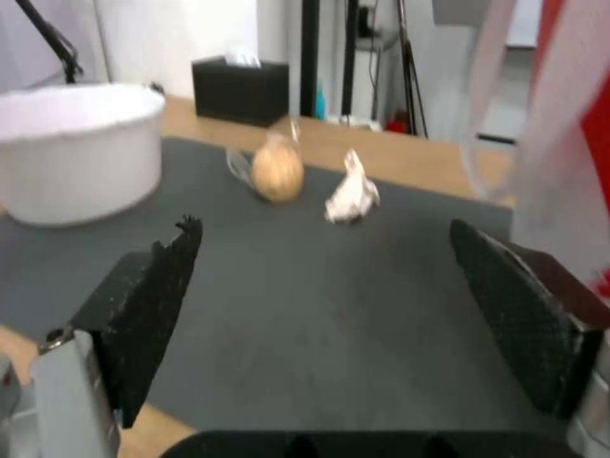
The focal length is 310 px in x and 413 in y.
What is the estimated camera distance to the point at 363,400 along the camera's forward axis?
23.9 centimetres

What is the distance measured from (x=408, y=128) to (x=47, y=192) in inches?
105.63

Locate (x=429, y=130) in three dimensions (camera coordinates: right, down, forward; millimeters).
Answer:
(1132, -665, 2812)

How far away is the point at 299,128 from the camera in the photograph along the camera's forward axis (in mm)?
723

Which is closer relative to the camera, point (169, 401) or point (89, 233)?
point (169, 401)

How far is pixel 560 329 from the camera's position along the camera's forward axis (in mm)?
76

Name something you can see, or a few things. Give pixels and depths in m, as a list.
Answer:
- black tissue box (241, 90): 0.703 m
- bowl (77, 153): 0.349 m

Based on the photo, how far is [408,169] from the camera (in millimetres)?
565

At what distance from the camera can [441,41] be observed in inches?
99.95

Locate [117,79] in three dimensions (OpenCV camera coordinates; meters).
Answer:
(-0.603, -0.354, 0.985)

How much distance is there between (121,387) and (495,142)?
3020 mm

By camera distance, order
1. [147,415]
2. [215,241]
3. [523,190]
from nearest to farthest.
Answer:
[523,190]
[147,415]
[215,241]

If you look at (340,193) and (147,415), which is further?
(340,193)

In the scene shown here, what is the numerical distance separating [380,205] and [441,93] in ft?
8.550

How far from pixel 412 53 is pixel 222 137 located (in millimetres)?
2466

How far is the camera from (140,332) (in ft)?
0.273

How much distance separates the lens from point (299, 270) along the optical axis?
1.130 feet

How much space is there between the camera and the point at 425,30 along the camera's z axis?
8.379 ft
